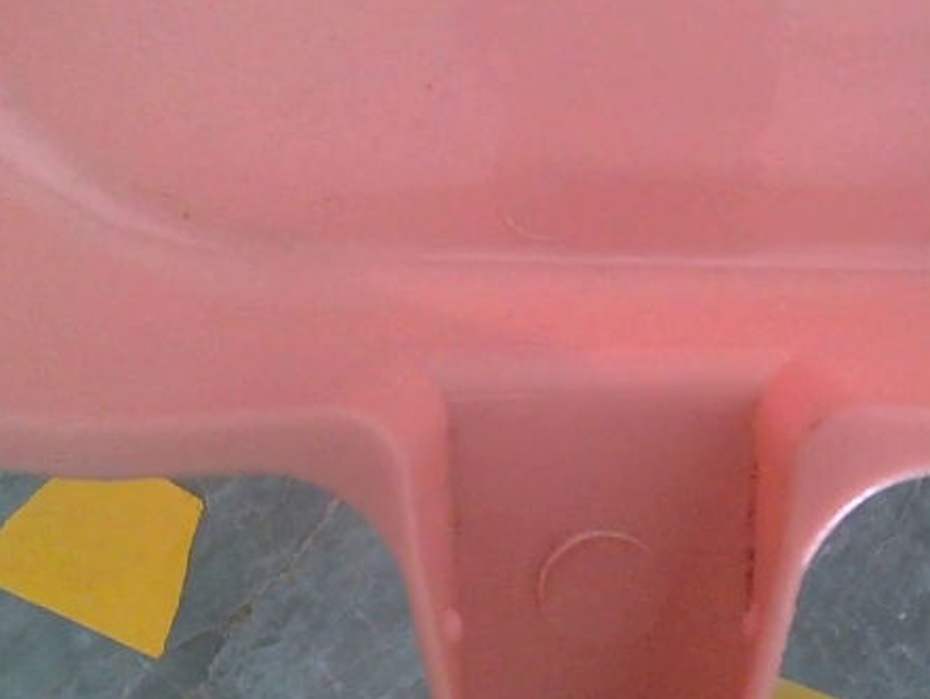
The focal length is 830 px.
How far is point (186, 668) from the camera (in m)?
0.288
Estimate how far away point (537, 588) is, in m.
0.064
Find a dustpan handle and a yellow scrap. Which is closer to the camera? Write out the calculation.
Dustpan handle: pixel (600, 632), depth ≈ 6.6 cm
Yellow scrap: pixel (95, 554), depth ≈ 28.0 cm
Compare the depths: 6.6 < 28.0
Closer: dustpan handle
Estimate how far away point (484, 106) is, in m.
0.070
